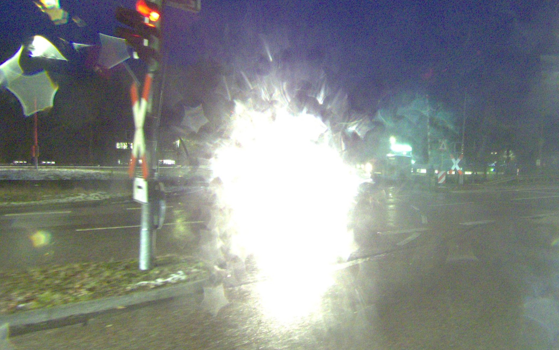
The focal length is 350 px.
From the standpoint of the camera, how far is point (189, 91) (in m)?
49.9

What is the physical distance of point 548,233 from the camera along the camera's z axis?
7.77 m

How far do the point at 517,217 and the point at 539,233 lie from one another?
8.31 feet

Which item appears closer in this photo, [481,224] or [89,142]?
[481,224]

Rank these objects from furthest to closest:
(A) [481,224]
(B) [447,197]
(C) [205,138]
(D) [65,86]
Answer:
(C) [205,138] → (D) [65,86] → (B) [447,197] → (A) [481,224]

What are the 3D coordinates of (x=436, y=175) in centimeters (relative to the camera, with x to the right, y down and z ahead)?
(983, 0, 2167)

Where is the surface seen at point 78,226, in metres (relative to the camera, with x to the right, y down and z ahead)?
(-4.56, 1.11, 7.84)

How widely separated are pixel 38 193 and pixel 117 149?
32.1 ft

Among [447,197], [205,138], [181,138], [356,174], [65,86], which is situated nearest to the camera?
[447,197]

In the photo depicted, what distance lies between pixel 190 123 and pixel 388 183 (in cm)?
2798

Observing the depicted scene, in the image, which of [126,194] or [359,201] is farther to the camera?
[359,201]

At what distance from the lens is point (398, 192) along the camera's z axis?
1755cm

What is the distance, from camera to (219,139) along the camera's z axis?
186 ft

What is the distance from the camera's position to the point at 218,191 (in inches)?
611

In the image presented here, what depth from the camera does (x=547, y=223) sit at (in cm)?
900

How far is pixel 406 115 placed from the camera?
22734 millimetres

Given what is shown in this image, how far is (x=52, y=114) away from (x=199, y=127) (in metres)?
19.9

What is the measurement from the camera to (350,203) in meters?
12.9

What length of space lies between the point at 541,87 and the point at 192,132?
42.1m

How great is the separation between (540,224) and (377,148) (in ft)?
122

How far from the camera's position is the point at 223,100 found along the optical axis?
48.3 metres

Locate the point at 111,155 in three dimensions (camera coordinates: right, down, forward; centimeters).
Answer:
(-207, -23, 424)
